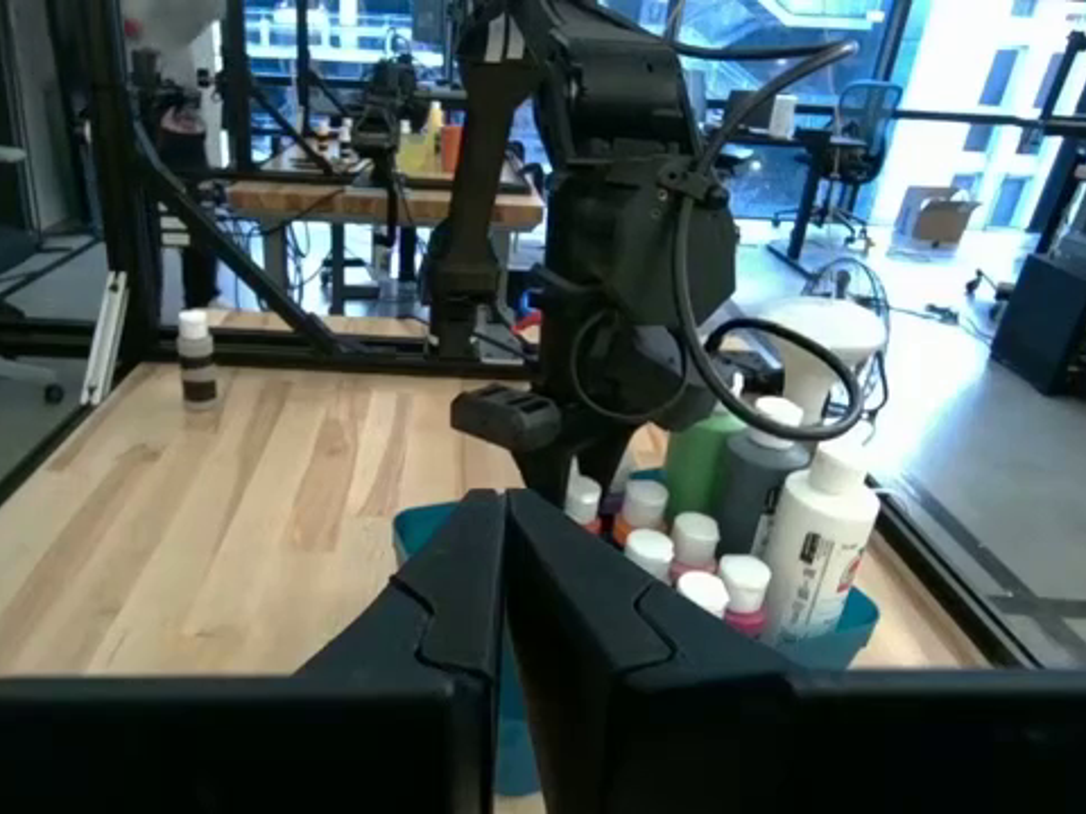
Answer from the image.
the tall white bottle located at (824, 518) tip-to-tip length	11.8 centimetres
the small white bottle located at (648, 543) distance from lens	41.5 centimetres
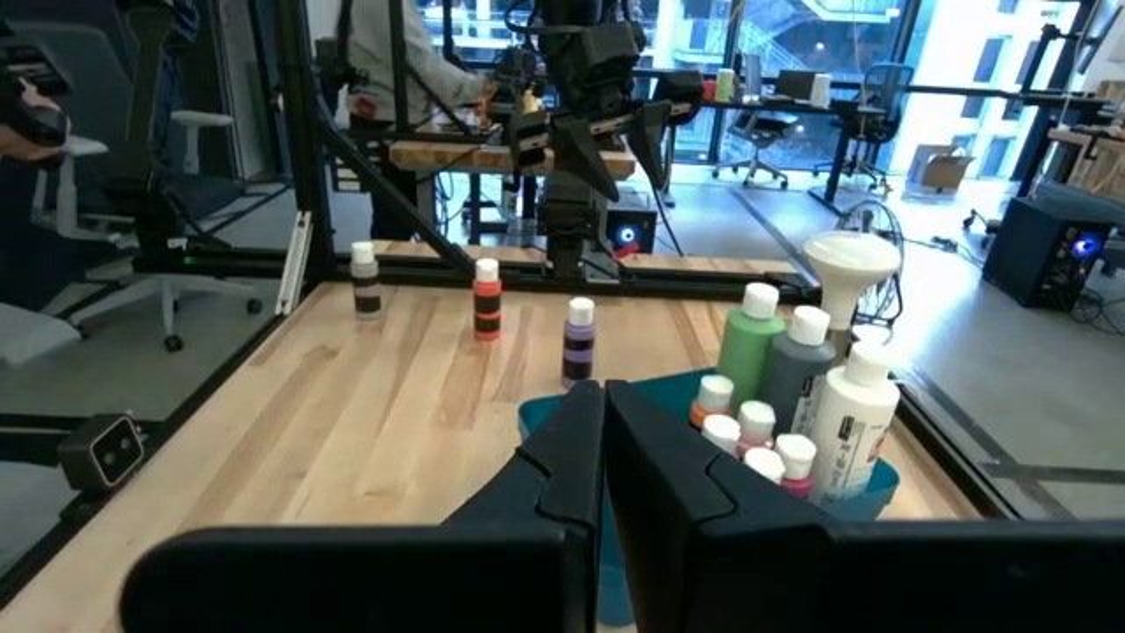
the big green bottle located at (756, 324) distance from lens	48.1 centimetres
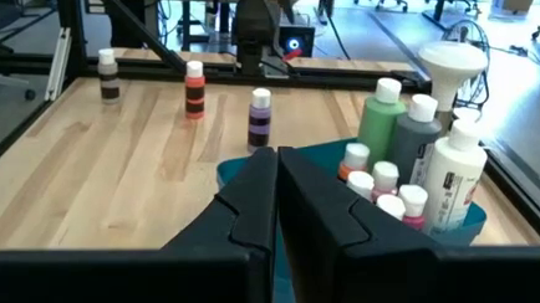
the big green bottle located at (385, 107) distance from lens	48.0 centimetres
